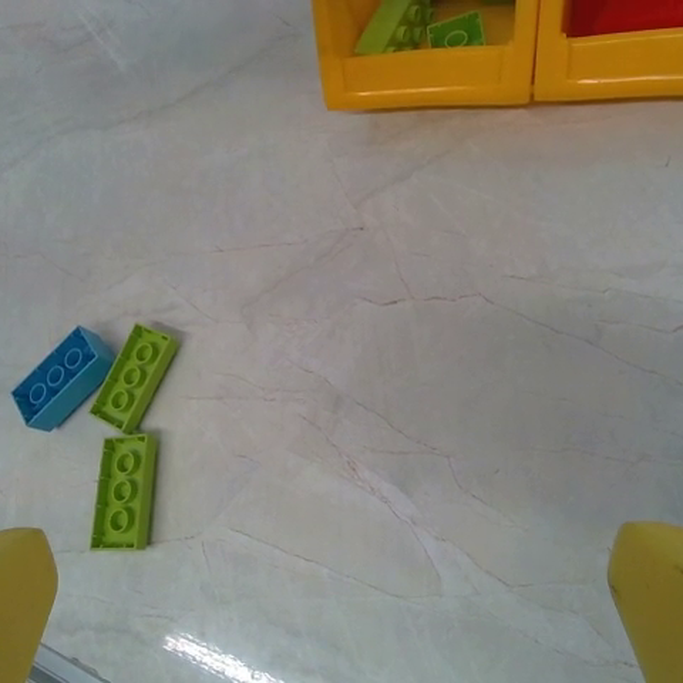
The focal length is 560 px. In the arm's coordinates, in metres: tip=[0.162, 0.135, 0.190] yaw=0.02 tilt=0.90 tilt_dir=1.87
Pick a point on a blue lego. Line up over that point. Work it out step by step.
Blue lego: pixel (61, 374)
Going straight down, the gripper lands at: (459, 565)
Gap right in the image ≈ -0.238 m
Gap up in the image ≈ 0.116 m
Image right, in the arm's axes = (cos(yaw), sin(yaw)) = (cos(0.02), sin(0.02)) = (1.000, 0.020)
Image up, in the arm's axes = (-sin(yaw), cos(yaw)) = (-0.020, 1.000)
Move = gap right · image right + gap up · image up = -0.238 · (1.000, 0.020) + 0.116 · (-0.020, 1.000) = (-0.240, 0.111) m
New position = tip + move = (0.162, 0.135) + (-0.240, 0.111) = (-0.078, 0.246) m
Length of the move = √((-0.240)² + 0.111²) = 0.264 m
Lined up before moving (within 0.02 m)? 0.264 ≥ 0.02, so no
